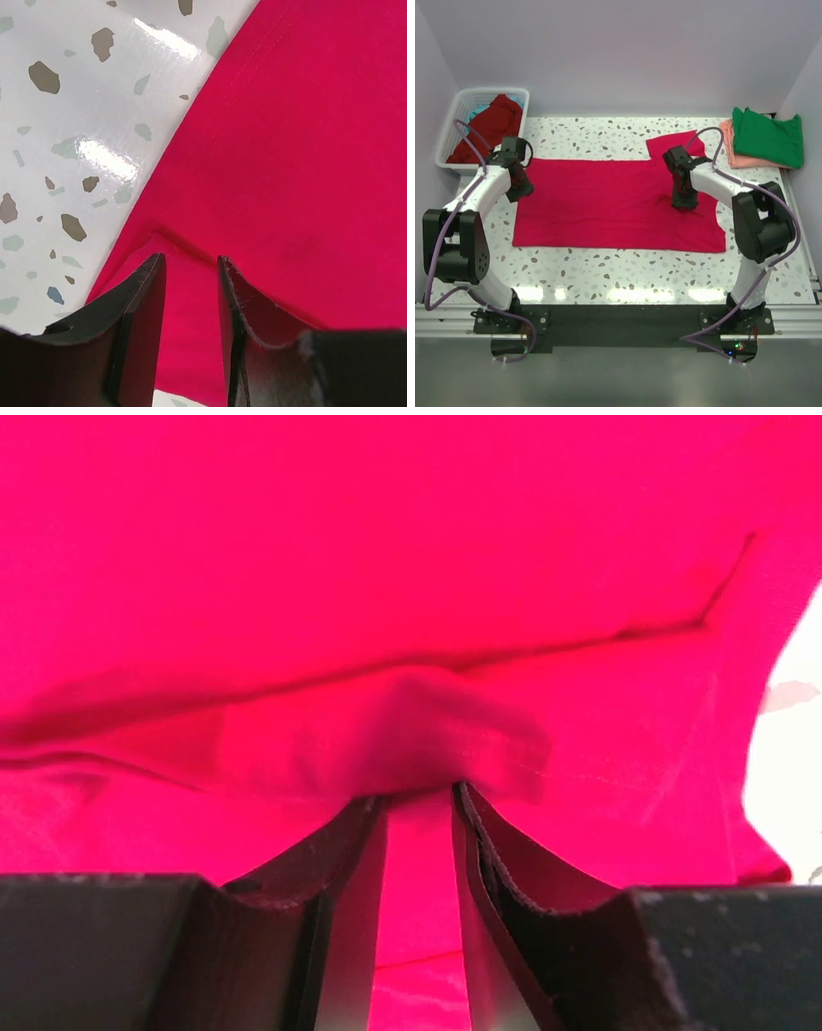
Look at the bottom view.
Q1. What's the straight distance from the shirt at <386, 569> over to the spot at <459, 448>?
A1. The distance is about 3.0 cm.

Q2. Okay, the spot at <721, 708> versus the shirt at <386, 569>: which one's closer to the camera?
A2. It looks like the shirt at <386, 569> is nearer.

Q3. Depth reading at the spot at <459, 448>?
A3. 10.5 cm or so.

Q4. What's the as-the-crow-flies distance from the spot at <553, 435> to the spot at <721, 708>?
A4. The distance is about 9.2 cm.

Q5. Would you say the spot at <553, 435> sits under 6 cm away from the camera? (Y/N)
A5. N

Q6. Taking depth into account, what's the distance between the spot at <184, 815> and the spot at <797, 673>?
A6. I get 18.3 cm.

Q7. What's the camera depth reading for the spot at <797, 673>?
A7. Maybe 14.6 cm.

Q8. What's the range from the camera to the spot at <448, 471>?
A8. 10.7 cm, roughly.

